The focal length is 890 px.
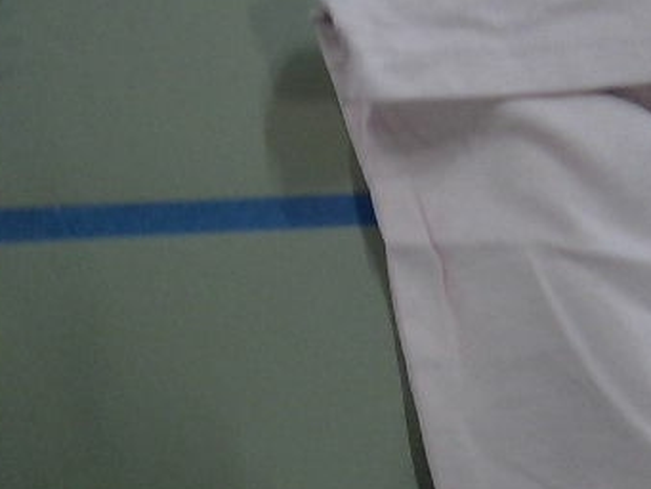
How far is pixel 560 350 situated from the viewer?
0.24m

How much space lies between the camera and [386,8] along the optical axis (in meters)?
0.26

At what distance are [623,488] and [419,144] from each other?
107mm

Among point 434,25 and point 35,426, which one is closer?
point 35,426

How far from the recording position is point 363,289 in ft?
0.80

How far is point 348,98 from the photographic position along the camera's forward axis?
0.835ft

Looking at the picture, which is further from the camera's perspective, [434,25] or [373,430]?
[434,25]

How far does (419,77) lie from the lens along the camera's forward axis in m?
0.25

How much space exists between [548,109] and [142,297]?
0.414 feet

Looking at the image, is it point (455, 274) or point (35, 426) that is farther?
point (455, 274)

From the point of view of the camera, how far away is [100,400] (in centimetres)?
22.6

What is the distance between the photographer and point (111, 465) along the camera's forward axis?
0.22 m

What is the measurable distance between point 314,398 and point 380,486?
28 mm

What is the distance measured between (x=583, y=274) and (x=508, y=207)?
27mm

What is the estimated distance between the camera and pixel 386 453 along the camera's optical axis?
0.23 m

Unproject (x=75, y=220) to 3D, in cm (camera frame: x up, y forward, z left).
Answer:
(0.6, 23.9, 6.8)

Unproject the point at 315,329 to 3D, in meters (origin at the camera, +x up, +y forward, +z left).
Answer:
(-0.023, 0.239, 0.003)

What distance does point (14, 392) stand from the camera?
0.22 m

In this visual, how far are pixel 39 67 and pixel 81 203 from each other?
0.139 feet

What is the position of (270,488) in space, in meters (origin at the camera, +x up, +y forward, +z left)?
(-0.062, 0.225, 0.014)
